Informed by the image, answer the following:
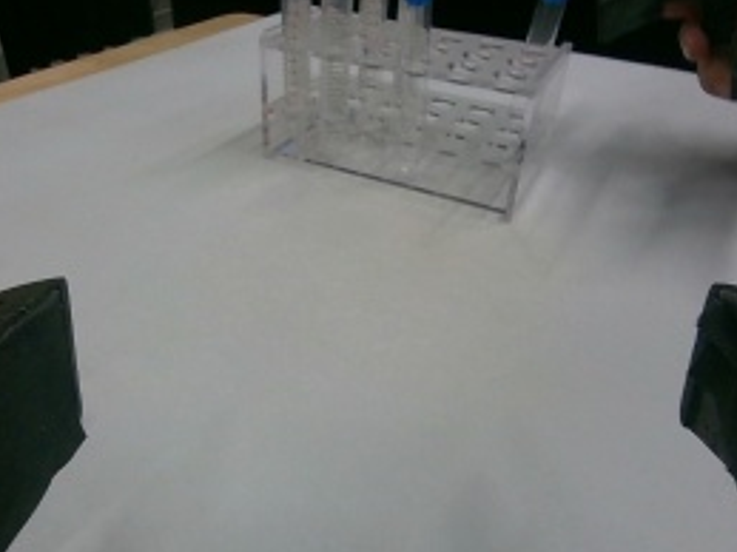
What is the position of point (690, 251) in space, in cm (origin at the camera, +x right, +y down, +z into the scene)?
(15.9, -1.2, 31.8)

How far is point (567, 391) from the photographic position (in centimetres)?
23.3

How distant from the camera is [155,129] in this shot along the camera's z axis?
0.41 m

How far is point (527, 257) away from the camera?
0.31 m

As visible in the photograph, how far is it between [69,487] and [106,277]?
0.11m

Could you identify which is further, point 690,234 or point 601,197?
point 601,197

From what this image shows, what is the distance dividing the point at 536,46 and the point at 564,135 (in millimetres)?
103

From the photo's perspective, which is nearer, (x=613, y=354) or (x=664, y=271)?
(x=613, y=354)

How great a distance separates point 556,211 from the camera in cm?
34.4

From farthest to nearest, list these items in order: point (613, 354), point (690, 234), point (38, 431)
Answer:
point (690, 234) → point (613, 354) → point (38, 431)

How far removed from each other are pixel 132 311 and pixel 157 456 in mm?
79

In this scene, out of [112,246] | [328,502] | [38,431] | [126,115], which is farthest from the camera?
[126,115]

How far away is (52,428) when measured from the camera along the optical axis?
0.08m

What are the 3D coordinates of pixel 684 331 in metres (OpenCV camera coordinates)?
(0.130, 0.023, 0.266)

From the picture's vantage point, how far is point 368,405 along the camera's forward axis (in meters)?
0.22

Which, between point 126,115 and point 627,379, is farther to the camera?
point 126,115

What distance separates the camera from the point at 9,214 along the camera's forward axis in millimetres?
309

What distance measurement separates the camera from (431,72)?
31.8 centimetres

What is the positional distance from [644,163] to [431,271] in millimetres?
194

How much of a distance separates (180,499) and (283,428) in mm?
41

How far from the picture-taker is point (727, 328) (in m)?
0.08

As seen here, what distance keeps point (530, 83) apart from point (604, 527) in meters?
0.20

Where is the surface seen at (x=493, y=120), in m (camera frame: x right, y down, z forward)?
(0.061, -0.077, 0.313)
